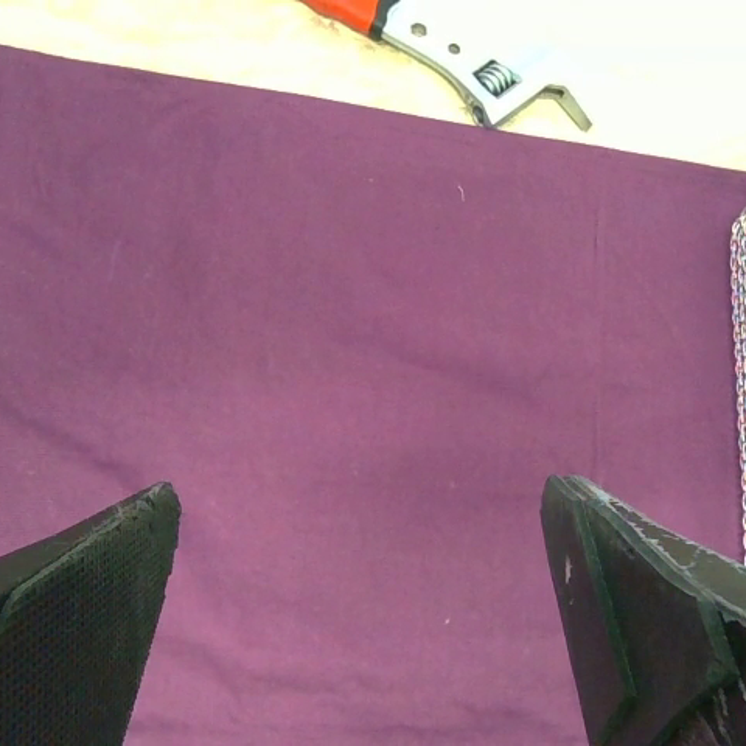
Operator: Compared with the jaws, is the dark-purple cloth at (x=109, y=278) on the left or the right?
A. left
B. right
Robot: A
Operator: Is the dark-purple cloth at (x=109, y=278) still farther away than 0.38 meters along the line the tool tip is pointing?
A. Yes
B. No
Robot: B
